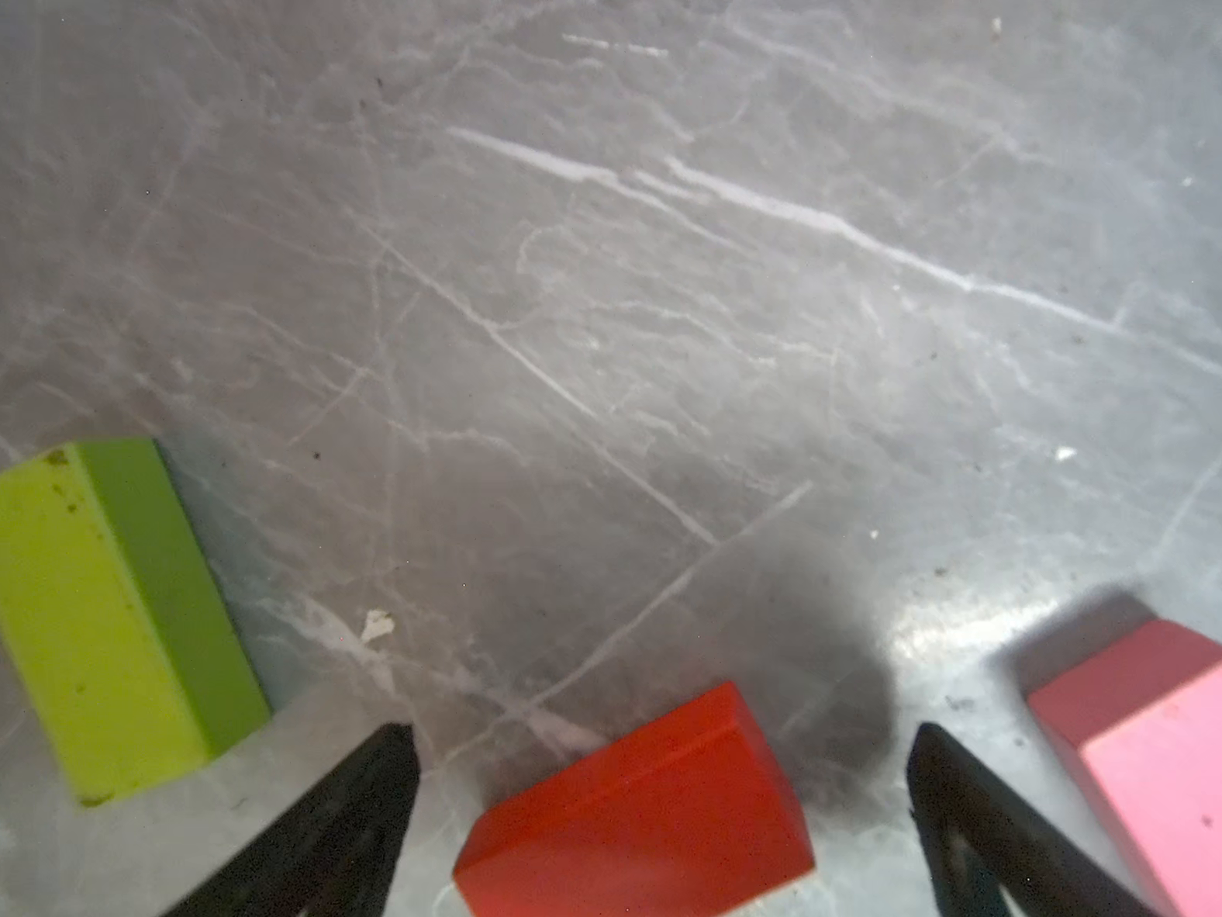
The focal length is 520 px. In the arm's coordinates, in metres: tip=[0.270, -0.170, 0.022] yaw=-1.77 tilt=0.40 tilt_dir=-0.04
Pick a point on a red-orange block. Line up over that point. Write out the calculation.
Red-orange block: pixel (636, 813)
Where the gripper would land: (657, 758)
Offset right in the image: about -0.004 m
Offset up in the image: about -0.008 m
Image right, in the arm's axes = (cos(yaw), sin(yaw)) = (cos(-1.77), sin(-1.77)) = (-0.198, -0.980)
Image up, in the arm's axes = (-sin(yaw), cos(yaw)) = (0.980, -0.198)
Move = offset right * image right + offset up * image up = -0.004 * (-0.198, -0.980) + (-0.008) * (0.980, -0.198) = (-0.007, 0.006) m
Goal = tip + move = (0.270, -0.170) + (-0.007, 0.006) = (0.263, -0.164) m
Distance to move = sqrt((-0.007)^2 + 0.006^2) = 0.009 m
Lined up already (within 0.02 m)? 0.009 < 0.02, so yes
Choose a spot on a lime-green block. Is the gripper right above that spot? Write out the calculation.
Lime-green block: pixel (97, 614)
Where the gripper would land: (657, 758)
Offset right in the image: about -0.102 m
Offset up in the image: about 0.024 m
Image right, in the arm's axes = (cos(yaw), sin(yaw)) = (cos(-1.77), sin(-1.77)) = (-0.198, -0.980)
Image up, in the arm's axes = (-sin(yaw), cos(yaw)) = (0.980, -0.198)
Move = offset right * image right + offset up * image up = -0.102 * (-0.198, -0.980) + 0.024 * (0.980, -0.198) = (0.044, 0.095) m
Goal = tip + move = (0.270, -0.170) + (0.044, 0.095) = (0.314, -0.075) m
Distance to move = sqrt(0.044^2 + 0.095^2) = 0.105 m
Lined up (within 0.02 m)? 0.105 >= 0.02, so no
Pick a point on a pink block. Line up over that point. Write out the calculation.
Pink block: pixel (1208, 790)
Where the gripper would land: (657, 758)
Offset right in the image: about 0.092 m
Offset up in the image: about 0.000 m
Image right, in the arm's axes = (cos(yaw), sin(yaw)) = (cos(-1.77), sin(-1.77)) = (-0.198, -0.980)
Image up, in the arm's axes = (-sin(yaw), cos(yaw)) = (0.980, -0.198)
Move = offset right * image right + offset up * image up = 0.092 * (-0.198, -0.980) + 0.000 * (0.980, -0.198) = (-0.018, -0.090) m
Goal = tip + move = (0.270, -0.170) + (-0.018, -0.090) = (0.252, -0.260) m
Distance to move = sqrt((-0.018)^2 + (-0.090)^2) = 0.092 m
Lined up already (within 0.02 m)? 0.092 >= 0.02, so no
